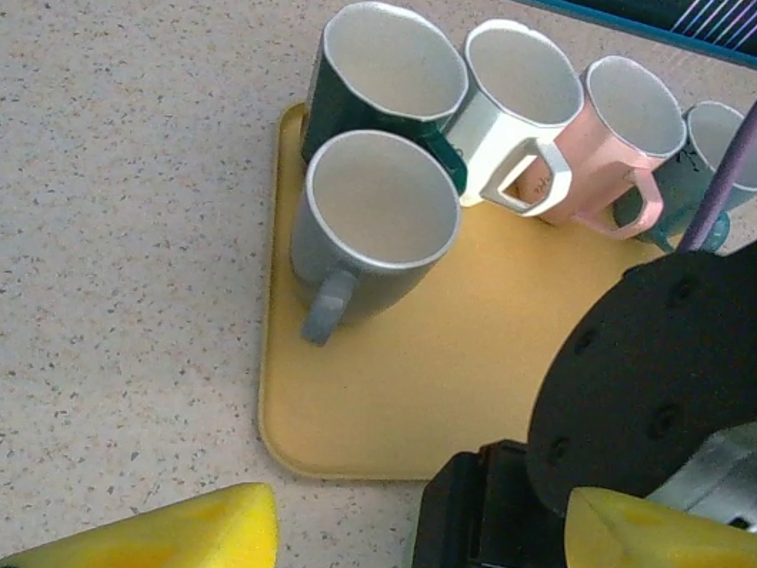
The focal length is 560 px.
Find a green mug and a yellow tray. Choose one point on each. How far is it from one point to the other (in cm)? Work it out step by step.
Green mug: pixel (389, 70), depth ≈ 31.8 cm
Yellow tray: pixel (436, 377), depth ≈ 35.9 cm
Difference across the image ≈ 18.3 cm
Depth difference = 35.9 − 31.8 = 4.1 cm
Distance = √(difference across the image² + depth difference²) = √(18.3² + 4.1²) = 18.8 cm
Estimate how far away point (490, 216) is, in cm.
43.2
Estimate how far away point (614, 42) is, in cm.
61.2
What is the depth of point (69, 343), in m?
0.29
